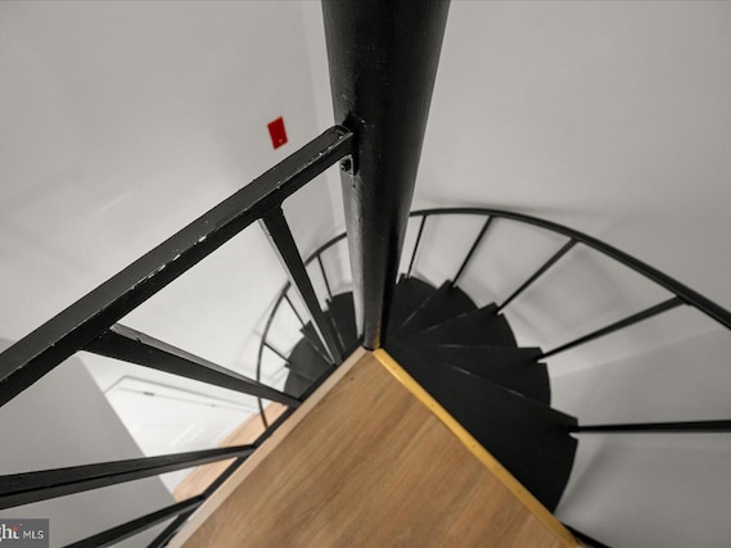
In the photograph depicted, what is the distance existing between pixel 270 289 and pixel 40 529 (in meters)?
1.78

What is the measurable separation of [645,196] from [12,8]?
193 cm

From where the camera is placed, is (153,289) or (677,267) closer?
(153,289)

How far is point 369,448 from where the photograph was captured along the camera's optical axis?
40.9 inches

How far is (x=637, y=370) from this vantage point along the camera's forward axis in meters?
1.51

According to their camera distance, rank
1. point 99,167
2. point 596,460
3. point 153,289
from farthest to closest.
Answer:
point 596,460 → point 99,167 → point 153,289

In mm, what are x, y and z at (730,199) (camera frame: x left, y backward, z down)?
(-1115, -1030, -227)

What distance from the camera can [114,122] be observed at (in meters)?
1.15

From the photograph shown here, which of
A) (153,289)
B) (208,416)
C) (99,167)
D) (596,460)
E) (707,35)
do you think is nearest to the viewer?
(153,289)

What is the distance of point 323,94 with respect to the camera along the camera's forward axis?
181 centimetres

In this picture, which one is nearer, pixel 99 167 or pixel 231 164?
pixel 99 167

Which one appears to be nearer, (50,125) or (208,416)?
(50,125)

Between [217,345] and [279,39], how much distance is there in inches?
79.0

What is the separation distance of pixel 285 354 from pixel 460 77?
10.7ft

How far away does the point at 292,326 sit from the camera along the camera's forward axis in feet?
11.6

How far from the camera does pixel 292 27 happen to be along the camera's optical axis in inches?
60.1

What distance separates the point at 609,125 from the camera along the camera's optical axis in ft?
3.86

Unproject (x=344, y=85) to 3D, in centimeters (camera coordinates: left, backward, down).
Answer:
(2, -39, -21)

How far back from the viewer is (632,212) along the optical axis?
1288 mm

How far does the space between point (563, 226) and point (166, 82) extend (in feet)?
5.48

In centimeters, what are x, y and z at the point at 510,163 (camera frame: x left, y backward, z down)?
(-66, -155, -50)

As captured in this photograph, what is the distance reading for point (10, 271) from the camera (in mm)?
1154

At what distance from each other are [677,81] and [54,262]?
6.90 feet
